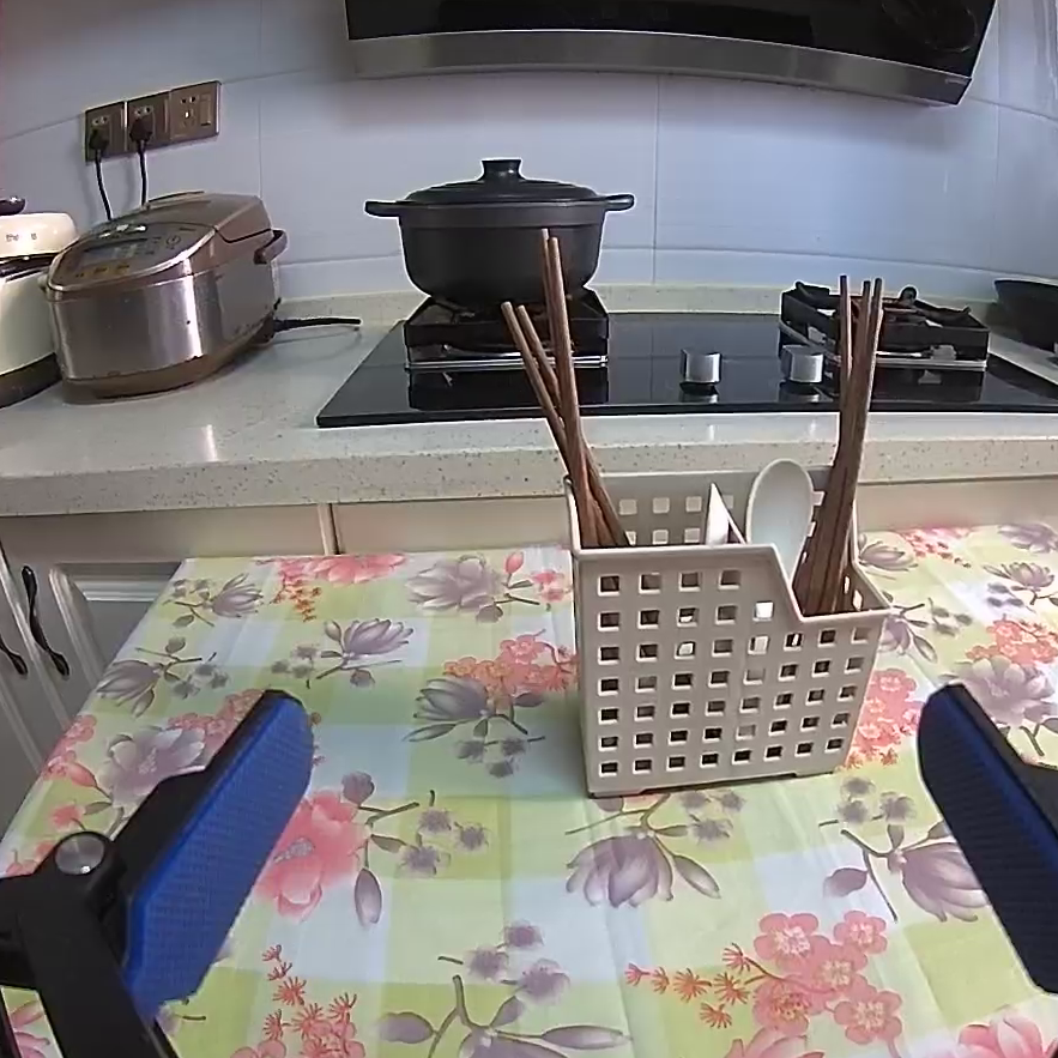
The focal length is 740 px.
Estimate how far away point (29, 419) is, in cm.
66.4
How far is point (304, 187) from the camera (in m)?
0.984
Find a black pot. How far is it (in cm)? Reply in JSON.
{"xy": [475, 251], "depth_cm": 71.2}
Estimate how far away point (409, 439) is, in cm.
57.4
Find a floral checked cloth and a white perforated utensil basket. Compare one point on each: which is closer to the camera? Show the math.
Floral checked cloth: at (741, 1023), depth ≈ 23.7 cm
White perforated utensil basket: at (708, 677), depth ≈ 32.9 cm
Compare the depths: 23.7 < 32.9
Closer to the camera: floral checked cloth
